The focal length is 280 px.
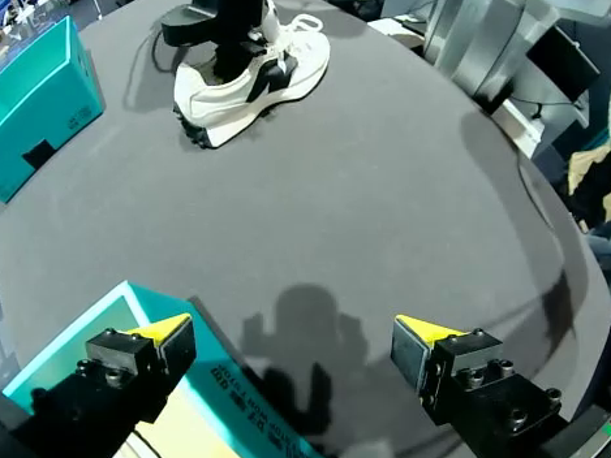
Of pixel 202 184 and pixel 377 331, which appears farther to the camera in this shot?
pixel 202 184

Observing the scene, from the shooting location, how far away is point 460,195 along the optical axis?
362 millimetres

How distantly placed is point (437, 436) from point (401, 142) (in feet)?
1.382

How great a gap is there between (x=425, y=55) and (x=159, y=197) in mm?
952

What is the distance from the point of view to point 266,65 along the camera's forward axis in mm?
314

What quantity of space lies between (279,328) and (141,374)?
0.777ft

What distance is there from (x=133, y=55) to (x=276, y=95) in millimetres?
409

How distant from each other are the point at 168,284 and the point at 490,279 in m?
0.423

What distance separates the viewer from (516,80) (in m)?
0.740

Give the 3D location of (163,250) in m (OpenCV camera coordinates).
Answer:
(-0.175, 0.027, 0.308)

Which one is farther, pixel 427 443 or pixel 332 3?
pixel 332 3

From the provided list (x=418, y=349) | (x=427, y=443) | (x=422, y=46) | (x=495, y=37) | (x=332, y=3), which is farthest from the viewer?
(x=332, y=3)

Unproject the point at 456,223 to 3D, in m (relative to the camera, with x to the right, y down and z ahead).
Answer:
(0.212, -0.007, 0.346)

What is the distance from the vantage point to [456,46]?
0.595 m

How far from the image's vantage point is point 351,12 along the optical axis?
50.43 inches

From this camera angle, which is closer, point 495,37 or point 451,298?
point 451,298

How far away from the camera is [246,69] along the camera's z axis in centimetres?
30.3

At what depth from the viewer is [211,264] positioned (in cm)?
30.7

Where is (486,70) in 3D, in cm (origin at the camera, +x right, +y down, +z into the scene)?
(57.0, -49.3, 61.9)

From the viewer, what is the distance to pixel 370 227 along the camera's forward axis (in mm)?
336

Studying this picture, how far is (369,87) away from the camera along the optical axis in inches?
16.72

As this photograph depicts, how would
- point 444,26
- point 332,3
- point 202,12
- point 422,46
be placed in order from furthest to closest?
point 332,3, point 422,46, point 444,26, point 202,12

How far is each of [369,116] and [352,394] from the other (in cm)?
39.0
